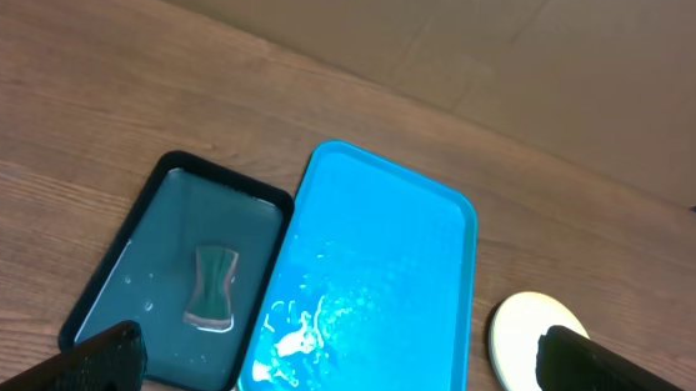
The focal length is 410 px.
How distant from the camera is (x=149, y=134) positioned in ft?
1.861

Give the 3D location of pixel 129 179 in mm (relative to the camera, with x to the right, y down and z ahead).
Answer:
(-288, -21, 528)

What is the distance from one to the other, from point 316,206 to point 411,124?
27.5 cm

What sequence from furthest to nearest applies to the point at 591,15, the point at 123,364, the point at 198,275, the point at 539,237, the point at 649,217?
1. the point at 649,217
2. the point at 539,237
3. the point at 591,15
4. the point at 198,275
5. the point at 123,364

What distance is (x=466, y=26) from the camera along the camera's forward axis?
0.663 m

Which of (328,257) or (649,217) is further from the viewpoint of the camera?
(649,217)

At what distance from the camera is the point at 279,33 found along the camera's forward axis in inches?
28.43

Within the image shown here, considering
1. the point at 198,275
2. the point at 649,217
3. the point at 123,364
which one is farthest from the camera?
the point at 649,217

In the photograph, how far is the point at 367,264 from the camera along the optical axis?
1.957ft

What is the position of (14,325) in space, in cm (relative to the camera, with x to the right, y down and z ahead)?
(-35.1, 13.7, 41.6)

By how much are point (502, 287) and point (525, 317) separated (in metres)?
0.056

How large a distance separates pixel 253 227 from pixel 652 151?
0.821 m

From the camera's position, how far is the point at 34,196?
1.567ft

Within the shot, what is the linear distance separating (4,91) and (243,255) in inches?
14.88

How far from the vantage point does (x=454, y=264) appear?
65.2 centimetres

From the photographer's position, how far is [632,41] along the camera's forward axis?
646mm

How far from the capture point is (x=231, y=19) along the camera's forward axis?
0.710m

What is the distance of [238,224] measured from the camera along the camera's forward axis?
21.64 inches

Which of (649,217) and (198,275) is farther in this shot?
(649,217)

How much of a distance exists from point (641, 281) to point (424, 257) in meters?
0.497

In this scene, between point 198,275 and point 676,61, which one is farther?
point 676,61

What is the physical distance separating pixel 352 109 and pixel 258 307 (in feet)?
1.284

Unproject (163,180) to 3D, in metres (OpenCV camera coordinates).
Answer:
(-0.247, -0.020, 0.538)
